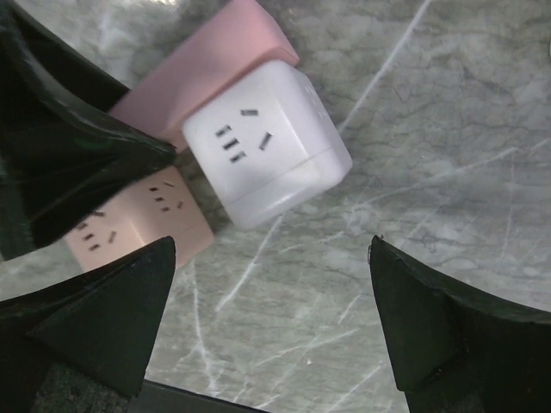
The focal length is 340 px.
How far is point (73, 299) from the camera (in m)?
0.081
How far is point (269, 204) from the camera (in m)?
0.145
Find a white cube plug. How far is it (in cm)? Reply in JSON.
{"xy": [267, 145], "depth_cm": 14.0}
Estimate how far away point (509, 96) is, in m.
0.172
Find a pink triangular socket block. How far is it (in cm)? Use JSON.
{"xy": [156, 208], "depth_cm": 18.7}
